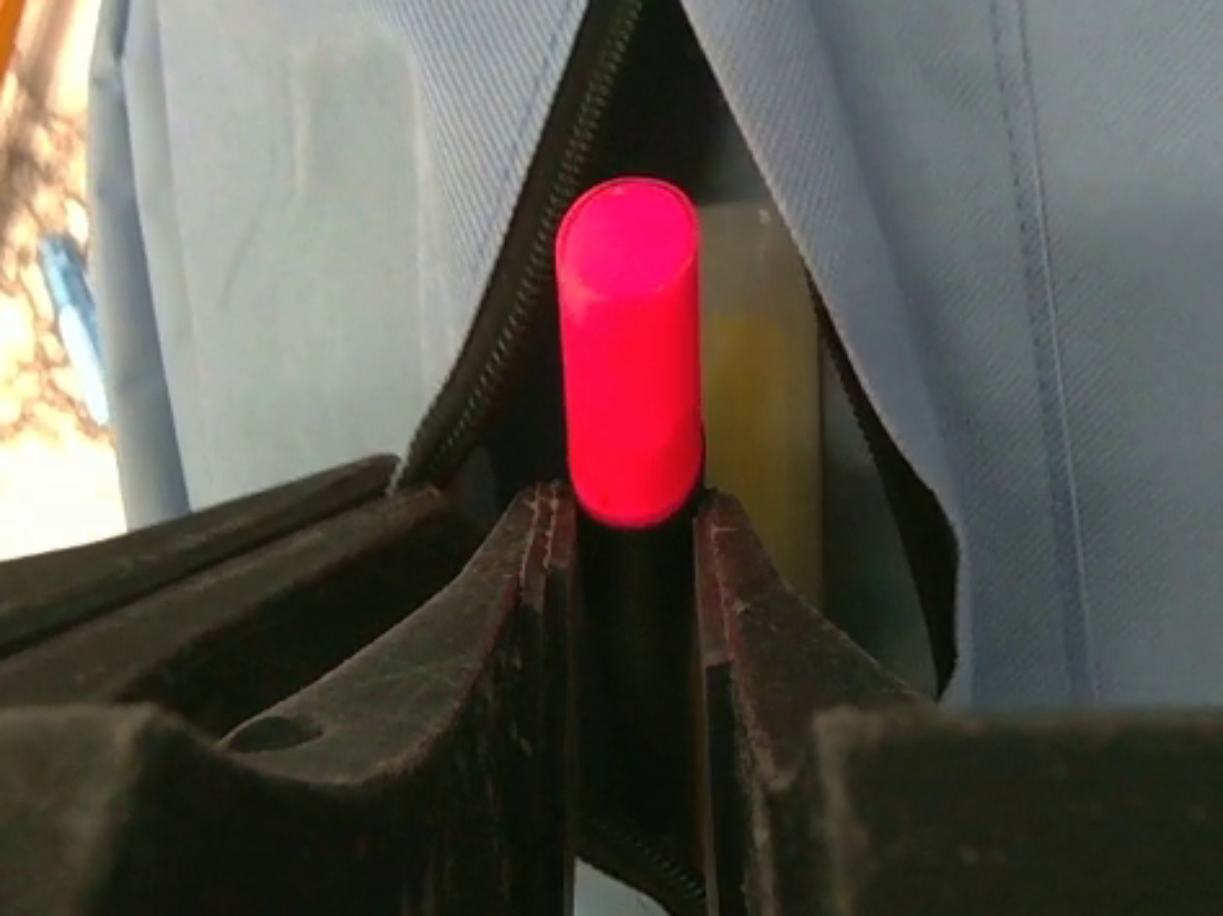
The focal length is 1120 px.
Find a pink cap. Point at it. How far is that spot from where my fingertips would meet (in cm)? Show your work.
Where the fingertips would meet: at (641, 514), depth ~ 14.9 cm
Pink cap: at (624, 249), depth ~ 12.0 cm
Ahead = object depth - fingertip depth = 12.0 - 14.9 = -2.9 cm
Right of the fingertips ~ -0.1 cm
Down from the fingertips ~ -3.2 cm
Distance = sqrt(ahead**2 + right**2 + down**2) = sqrt((-2.9)**2 + (-0.1)**2 + (-3.2)**2) = 4.3 cm
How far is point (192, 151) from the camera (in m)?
0.245
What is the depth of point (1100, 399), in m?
0.164
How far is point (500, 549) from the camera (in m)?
0.118
